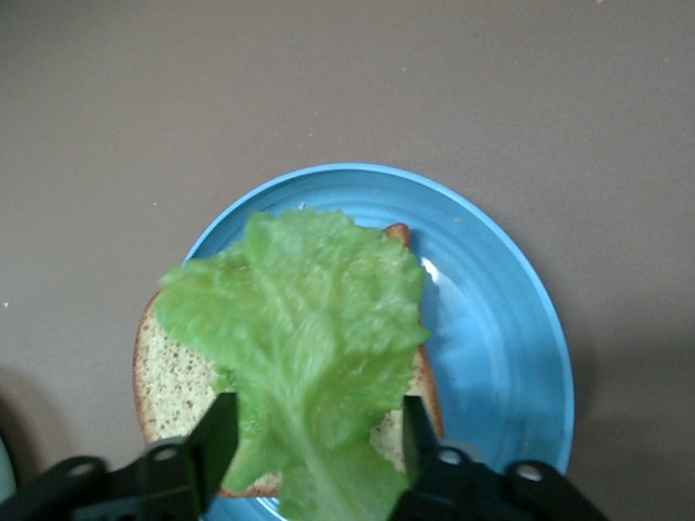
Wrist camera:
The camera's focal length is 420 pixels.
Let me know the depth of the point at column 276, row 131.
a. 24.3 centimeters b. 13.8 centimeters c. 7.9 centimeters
a.
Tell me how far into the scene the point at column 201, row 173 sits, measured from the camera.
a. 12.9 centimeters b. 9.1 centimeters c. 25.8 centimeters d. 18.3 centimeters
c.
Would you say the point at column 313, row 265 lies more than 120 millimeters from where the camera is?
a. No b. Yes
b.
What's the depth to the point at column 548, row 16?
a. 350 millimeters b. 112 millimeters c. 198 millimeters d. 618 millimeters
c.
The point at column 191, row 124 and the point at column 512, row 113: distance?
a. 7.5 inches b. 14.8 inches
a.
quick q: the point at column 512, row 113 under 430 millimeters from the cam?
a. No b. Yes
b.
